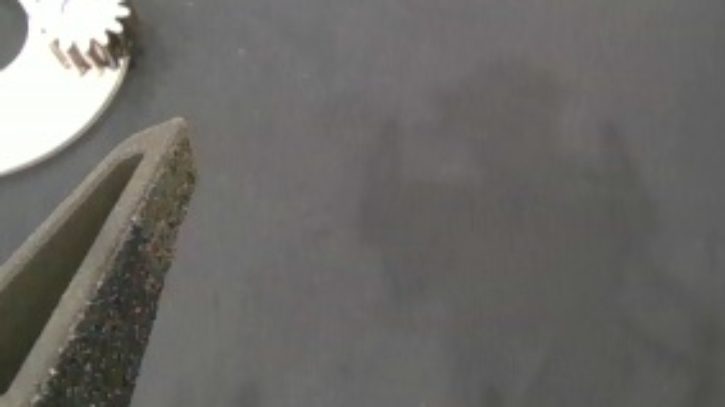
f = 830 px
The depth of the surface at (x=185, y=262) is 374 millimetres.
Between the surface at (x=523, y=405) and the surface at (x=216, y=221), the distance is 159 millimetres.
The depth of the surface at (x=395, y=305) is 372 millimetres.
The surface at (x=157, y=106) appears at a camera distance of 391 millimetres.
Along the camera's viewing axis, the surface at (x=216, y=221) is 379 millimetres out.
Measured in 3D, the distance from the surface at (x=157, y=106) to the surface at (x=634, y=372) is 249 millimetres.
